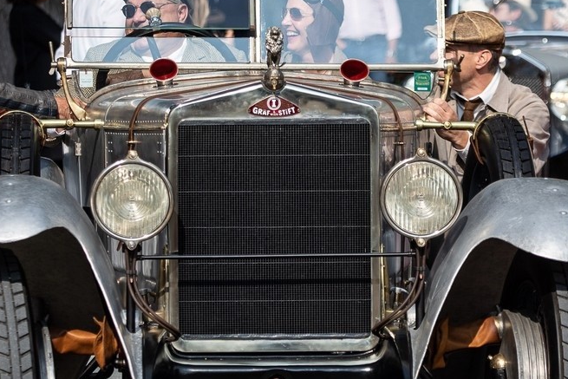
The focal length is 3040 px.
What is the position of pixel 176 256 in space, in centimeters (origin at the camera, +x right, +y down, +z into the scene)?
(-32, 20, 917)

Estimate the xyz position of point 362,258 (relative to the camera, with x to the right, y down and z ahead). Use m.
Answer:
(0.24, 0.21, 9.38)

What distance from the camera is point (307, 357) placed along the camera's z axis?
919cm

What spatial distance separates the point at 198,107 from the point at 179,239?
1.35 feet

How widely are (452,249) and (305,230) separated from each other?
49cm

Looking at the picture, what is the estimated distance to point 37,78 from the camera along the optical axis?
18.3 meters

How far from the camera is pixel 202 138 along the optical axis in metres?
9.30

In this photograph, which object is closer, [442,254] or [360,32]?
[442,254]

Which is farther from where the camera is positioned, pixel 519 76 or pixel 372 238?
pixel 519 76

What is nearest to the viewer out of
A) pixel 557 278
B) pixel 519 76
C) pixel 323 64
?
pixel 557 278

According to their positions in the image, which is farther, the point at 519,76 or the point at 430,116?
the point at 519,76

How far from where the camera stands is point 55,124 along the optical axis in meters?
10.1

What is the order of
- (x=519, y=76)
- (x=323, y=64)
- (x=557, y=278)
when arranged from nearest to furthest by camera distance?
(x=557, y=278) → (x=323, y=64) → (x=519, y=76)

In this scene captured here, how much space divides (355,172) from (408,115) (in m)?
0.71

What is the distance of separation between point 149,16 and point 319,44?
0.75 meters

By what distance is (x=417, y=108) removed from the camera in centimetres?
1032

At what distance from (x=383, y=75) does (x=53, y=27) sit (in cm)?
638

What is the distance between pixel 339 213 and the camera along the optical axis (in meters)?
9.36

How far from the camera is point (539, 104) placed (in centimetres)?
1185

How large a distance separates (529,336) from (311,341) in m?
0.70

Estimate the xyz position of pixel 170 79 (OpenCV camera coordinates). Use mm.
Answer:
(-396, -384, 10615)

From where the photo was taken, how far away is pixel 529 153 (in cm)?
979

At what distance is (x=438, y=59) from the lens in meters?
11.0
